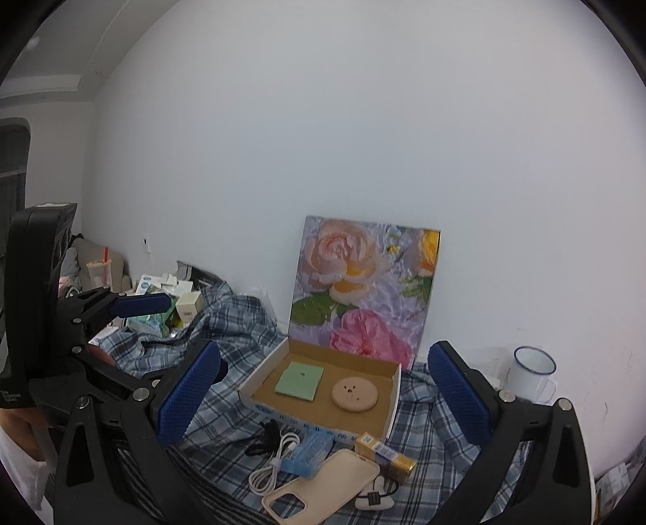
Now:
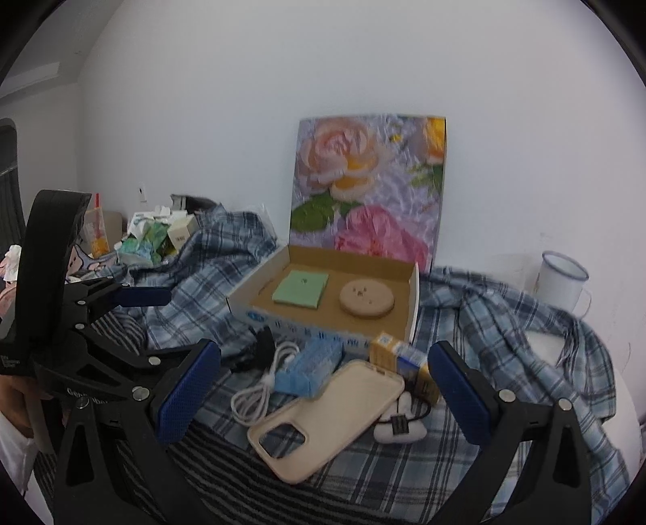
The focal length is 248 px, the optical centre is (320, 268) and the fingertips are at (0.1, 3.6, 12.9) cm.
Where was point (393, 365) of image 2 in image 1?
[372, 457]
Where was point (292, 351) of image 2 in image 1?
[294, 439]
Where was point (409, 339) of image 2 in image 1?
[387, 432]
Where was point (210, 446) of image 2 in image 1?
[231, 508]
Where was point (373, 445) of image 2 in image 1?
[354, 511]
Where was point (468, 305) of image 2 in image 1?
[440, 403]
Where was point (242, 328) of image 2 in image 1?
[251, 414]
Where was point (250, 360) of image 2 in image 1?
[260, 445]
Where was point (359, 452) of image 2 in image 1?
[344, 515]
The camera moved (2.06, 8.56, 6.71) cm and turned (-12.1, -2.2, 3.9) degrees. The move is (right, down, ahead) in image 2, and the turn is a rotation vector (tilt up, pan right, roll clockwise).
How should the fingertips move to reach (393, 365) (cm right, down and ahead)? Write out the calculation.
Same point in image 1: (372, 457)
Lens distortion: too large to triangulate
Depth ≈ 22.1 cm
Right of the camera ≈ 7.1 cm
Down from the camera ≈ 9.5 cm
Offset = (right, down, depth) − fingertips = (7.1, 9.5, 22.1) − (0.1, 3.6, 12.9) = (7.0, 5.9, 9.2) cm
Would closing now pinch that exact spot? no
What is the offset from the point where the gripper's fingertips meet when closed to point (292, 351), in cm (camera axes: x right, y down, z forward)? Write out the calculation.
Same point in image 1: (294, 439)
Lens distortion: too large to triangulate
Depth ≈ 27.5 cm
Right of the camera ≈ -3.2 cm
Down from the camera ≈ 9.6 cm
Offset = (right, down, depth) − fingertips = (-3.2, 9.6, 27.5) − (0.1, 3.6, 12.9) = (-3.3, 6.0, 14.6) cm
Would closing now pinch that exact spot? no
